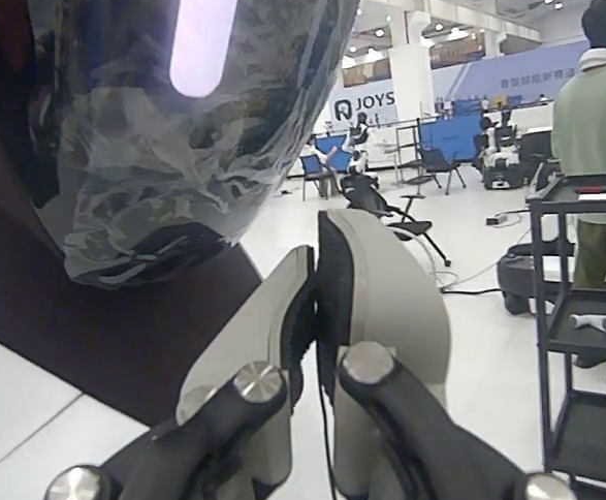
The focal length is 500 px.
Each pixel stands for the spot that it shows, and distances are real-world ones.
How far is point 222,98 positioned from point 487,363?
2.627m

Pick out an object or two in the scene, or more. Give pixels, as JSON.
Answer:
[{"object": "zip tie", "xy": [335, 492]}]

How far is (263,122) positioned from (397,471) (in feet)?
0.391

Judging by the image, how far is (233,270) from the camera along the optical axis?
220 millimetres

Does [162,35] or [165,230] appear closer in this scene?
[162,35]

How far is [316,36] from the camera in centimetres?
16.1

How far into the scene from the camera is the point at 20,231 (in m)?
0.169

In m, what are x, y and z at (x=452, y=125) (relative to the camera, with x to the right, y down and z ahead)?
(1.593, -1.293, 5.203)

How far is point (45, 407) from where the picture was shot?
6.52 inches

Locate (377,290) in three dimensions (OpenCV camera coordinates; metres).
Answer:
(0.016, 0.008, 0.101)

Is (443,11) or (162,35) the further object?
(443,11)

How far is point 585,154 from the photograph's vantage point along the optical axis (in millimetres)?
1975

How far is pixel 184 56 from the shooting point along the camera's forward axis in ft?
0.442

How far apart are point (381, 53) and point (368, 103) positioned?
589 millimetres

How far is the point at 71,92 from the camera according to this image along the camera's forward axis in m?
0.132

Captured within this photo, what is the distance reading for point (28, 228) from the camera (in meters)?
0.165

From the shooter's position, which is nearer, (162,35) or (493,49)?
(162,35)

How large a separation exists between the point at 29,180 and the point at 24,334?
0.057 metres
